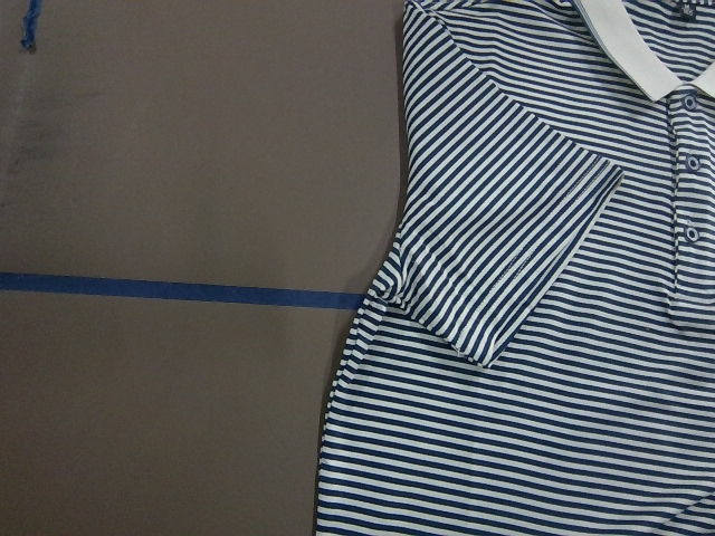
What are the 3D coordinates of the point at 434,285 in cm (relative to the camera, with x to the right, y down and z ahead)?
(4.6, 0.9, 31.5)

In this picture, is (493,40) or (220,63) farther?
(493,40)

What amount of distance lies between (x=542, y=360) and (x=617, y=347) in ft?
0.164

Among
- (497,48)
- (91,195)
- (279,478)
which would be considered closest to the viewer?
(279,478)

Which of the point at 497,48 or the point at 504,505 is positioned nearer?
the point at 504,505

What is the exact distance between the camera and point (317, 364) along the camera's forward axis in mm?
302

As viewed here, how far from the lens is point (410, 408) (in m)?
0.301

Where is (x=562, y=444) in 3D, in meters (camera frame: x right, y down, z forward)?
(0.120, 0.103, 0.304)

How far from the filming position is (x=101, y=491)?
10.79 inches

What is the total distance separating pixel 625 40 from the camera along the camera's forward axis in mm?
374

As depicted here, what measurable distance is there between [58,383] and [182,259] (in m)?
0.094

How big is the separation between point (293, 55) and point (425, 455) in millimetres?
266

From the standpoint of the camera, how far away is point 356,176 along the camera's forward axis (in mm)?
331

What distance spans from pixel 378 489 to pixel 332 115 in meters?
0.230

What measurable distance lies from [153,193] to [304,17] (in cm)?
15.8

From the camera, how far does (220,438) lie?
11.30 inches

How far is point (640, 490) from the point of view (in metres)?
0.303

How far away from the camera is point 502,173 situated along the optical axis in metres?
0.338

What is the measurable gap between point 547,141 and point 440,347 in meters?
0.159

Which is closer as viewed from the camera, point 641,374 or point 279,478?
point 279,478

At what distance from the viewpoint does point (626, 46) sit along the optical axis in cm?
37.3

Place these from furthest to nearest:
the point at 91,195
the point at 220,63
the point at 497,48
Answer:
1. the point at 497,48
2. the point at 220,63
3. the point at 91,195

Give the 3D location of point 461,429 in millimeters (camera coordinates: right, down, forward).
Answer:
(60, 92, 300)
